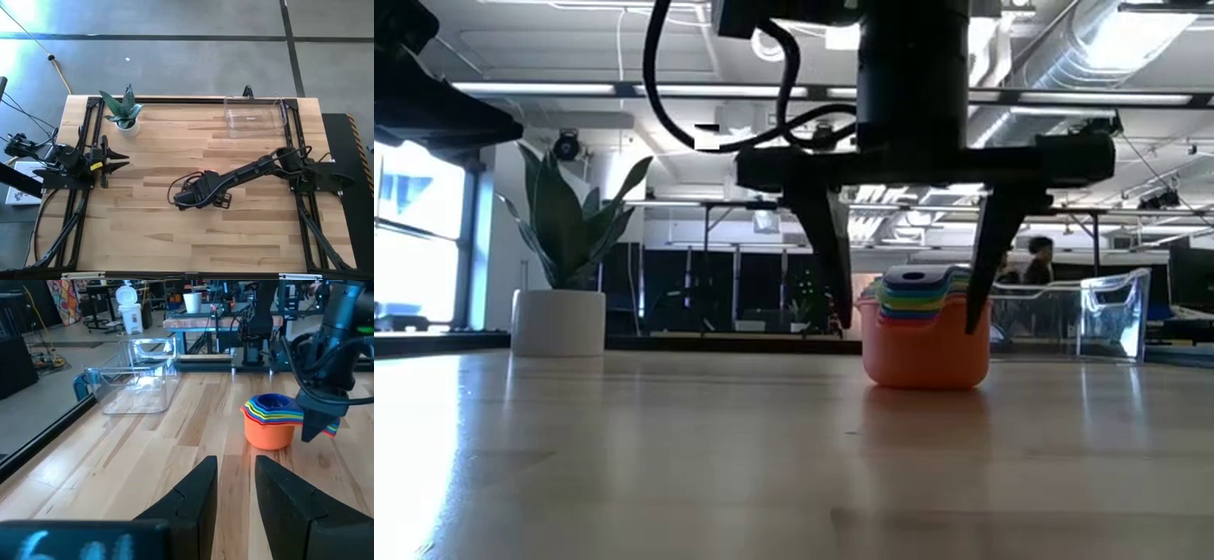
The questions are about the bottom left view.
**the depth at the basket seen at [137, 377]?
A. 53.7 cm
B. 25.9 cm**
A. 53.7 cm

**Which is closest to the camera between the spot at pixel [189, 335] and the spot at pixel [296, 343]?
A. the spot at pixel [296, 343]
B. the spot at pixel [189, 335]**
A. the spot at pixel [296, 343]

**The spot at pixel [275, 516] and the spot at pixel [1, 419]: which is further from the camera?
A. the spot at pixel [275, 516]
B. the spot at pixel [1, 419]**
B. the spot at pixel [1, 419]

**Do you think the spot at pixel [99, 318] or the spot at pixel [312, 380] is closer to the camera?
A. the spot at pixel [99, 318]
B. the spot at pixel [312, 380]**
B. the spot at pixel [312, 380]

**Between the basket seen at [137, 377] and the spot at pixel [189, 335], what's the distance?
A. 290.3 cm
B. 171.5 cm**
B. 171.5 cm

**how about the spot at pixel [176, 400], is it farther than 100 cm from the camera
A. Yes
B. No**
B. No

